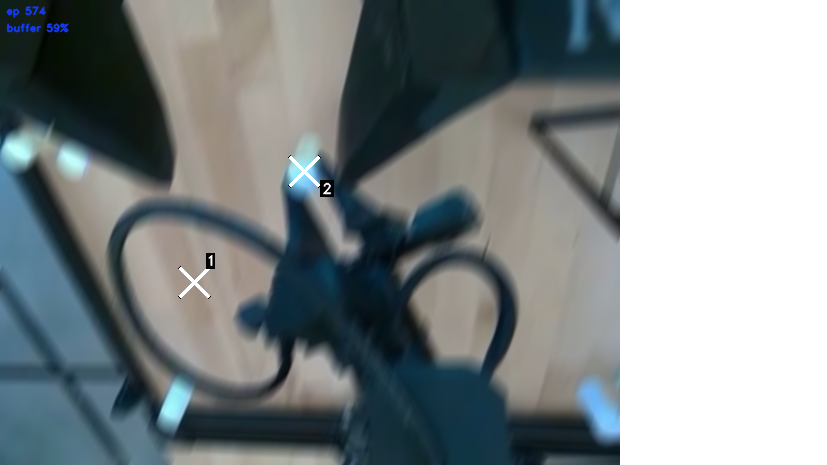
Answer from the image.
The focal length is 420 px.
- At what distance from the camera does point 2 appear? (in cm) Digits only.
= 30.3
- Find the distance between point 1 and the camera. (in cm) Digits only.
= 52.7
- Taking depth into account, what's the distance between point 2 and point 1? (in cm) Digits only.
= 28.8
